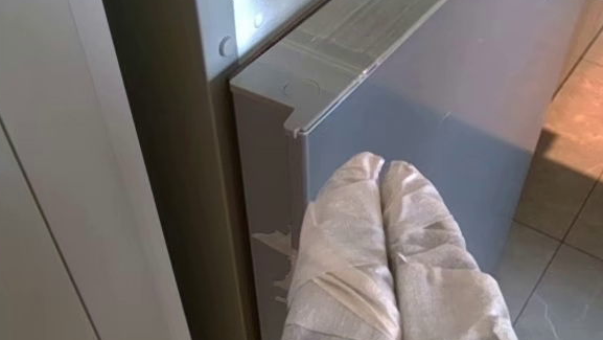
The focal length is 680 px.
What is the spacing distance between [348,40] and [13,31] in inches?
7.29

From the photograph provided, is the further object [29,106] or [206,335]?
[206,335]

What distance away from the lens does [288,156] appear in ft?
1.126

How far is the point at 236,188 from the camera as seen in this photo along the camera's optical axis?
387 mm

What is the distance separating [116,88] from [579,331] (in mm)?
1050

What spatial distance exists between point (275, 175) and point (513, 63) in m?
0.390

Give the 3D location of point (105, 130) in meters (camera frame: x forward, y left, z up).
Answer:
(0.316, 0.090, 0.018)

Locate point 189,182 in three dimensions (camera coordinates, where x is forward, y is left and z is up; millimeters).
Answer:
(383, 63, -7)

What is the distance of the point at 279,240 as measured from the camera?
39.5 centimetres

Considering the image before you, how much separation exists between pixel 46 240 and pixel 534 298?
3.451 ft

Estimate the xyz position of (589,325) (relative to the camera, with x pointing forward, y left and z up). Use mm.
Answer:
(1152, -502, -271)

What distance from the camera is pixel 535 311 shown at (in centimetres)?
117.4

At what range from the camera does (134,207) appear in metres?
0.358

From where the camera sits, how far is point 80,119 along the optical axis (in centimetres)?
29.9

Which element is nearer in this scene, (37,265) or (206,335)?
(37,265)

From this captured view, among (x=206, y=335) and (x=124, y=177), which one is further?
(x=206, y=335)

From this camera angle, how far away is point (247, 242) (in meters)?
0.419

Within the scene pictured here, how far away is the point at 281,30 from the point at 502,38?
0.272 metres

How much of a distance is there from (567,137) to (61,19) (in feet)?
4.528

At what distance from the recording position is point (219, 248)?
16.24 inches

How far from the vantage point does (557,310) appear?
1.173 meters
